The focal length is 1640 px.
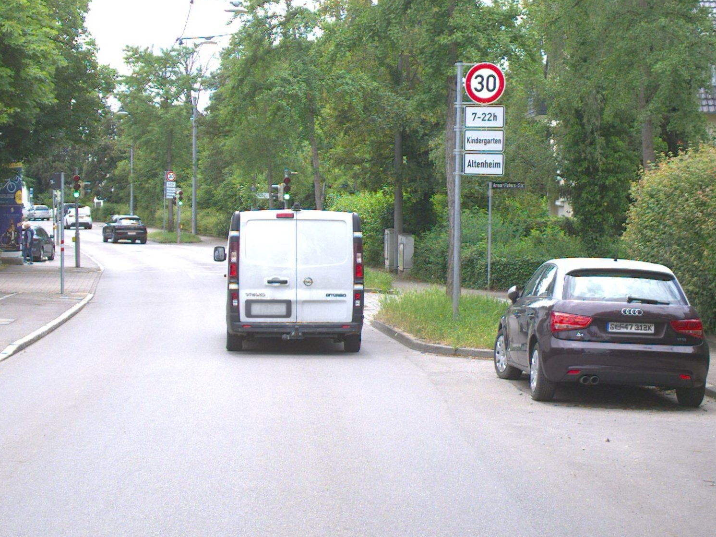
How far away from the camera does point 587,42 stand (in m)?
35.3

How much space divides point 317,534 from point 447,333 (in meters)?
14.5

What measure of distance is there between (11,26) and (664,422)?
2588 centimetres

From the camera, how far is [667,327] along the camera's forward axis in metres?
15.5

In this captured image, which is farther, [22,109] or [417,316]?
[22,109]

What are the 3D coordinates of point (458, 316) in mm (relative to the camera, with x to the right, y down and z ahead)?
(1466, 700, 24149)

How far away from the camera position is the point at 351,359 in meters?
21.0

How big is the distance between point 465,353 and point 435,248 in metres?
29.4

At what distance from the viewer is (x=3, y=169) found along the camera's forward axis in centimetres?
5457

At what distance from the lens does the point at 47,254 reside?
60529mm

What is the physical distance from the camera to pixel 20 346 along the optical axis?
23.2m

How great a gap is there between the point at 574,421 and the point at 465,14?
15.0 metres

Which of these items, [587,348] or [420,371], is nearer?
[587,348]

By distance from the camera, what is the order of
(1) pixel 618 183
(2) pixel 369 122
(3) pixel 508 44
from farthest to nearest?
(2) pixel 369 122 → (1) pixel 618 183 → (3) pixel 508 44

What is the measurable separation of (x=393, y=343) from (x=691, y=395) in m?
8.80

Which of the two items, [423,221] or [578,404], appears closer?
[578,404]

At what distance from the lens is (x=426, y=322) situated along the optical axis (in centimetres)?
2502

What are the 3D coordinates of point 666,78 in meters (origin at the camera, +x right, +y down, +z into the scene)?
(6.14, -3.75, 32.74)

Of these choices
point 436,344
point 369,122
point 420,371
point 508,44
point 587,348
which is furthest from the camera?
point 369,122

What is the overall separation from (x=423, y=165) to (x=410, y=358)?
33.1 metres

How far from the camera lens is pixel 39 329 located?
26.5 meters

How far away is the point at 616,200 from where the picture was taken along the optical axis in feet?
143

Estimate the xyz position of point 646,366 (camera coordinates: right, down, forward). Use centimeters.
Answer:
(273, 92, 1556)
